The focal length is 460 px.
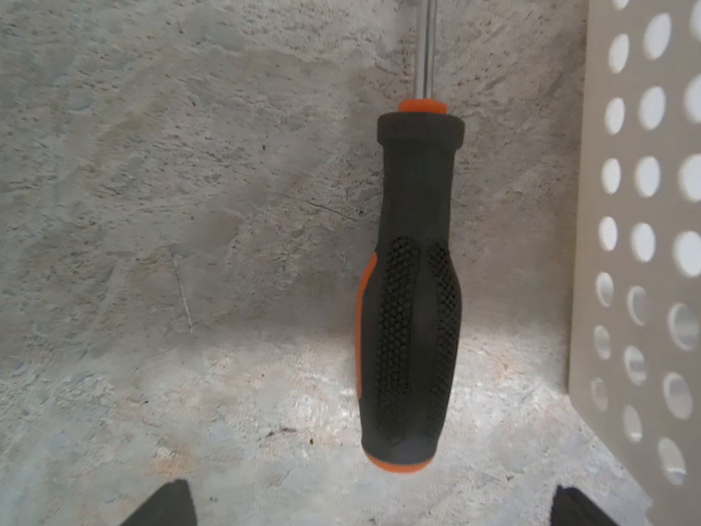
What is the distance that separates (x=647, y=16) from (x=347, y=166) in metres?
0.085

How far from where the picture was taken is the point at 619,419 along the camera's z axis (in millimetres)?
122

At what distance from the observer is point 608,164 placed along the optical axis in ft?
0.396

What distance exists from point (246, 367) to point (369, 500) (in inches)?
2.40

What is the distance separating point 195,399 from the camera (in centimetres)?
15.5

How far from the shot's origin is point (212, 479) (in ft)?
0.528

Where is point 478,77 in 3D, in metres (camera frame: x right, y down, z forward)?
(0.039, -0.053, 0.134)

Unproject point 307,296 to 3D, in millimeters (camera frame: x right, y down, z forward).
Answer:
(-13, 10, 148)

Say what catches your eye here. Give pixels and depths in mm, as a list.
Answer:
- screwdriver (407, 290): 121 mm
- bin (694, 164): 87 mm

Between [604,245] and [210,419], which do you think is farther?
[210,419]

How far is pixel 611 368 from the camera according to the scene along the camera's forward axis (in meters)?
0.125

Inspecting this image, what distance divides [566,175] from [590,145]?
0.012 m

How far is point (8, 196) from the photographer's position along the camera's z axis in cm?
14.1

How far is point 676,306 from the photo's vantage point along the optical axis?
0.316ft

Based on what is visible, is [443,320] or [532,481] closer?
[443,320]

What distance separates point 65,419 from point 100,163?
0.078 metres

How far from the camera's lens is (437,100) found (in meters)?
0.135

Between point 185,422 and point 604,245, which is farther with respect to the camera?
point 185,422
